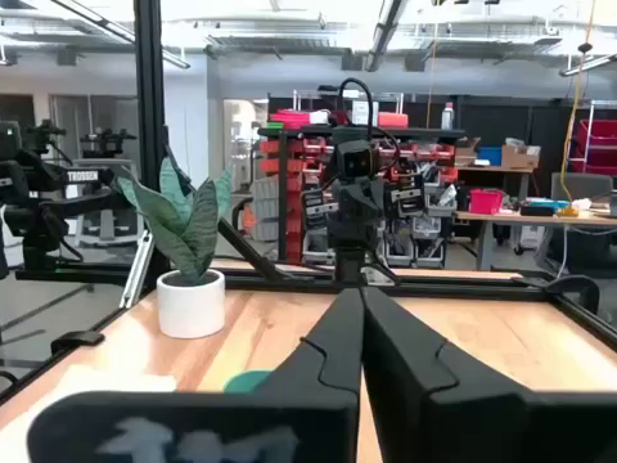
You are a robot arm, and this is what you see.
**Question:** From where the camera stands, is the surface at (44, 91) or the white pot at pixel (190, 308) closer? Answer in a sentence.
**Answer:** Weighing the surface at (44, 91) against the white pot at pixel (190, 308) for camera distance, the nearer is the white pot at pixel (190, 308).

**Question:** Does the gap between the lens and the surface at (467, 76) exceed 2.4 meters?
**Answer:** Yes.

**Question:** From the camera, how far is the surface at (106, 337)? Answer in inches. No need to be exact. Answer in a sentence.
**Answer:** The surface at (106, 337) has a depth from the camera of 23 inches.

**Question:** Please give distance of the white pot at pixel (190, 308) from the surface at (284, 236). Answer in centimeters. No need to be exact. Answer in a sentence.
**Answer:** Taking depth into account, the white pot at pixel (190, 308) and the surface at (284, 236) are 235 centimeters apart.

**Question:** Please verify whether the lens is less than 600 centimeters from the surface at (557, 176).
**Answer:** Yes.

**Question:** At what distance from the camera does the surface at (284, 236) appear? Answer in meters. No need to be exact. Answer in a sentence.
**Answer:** The surface at (284, 236) has a depth from the camera of 2.94 meters.

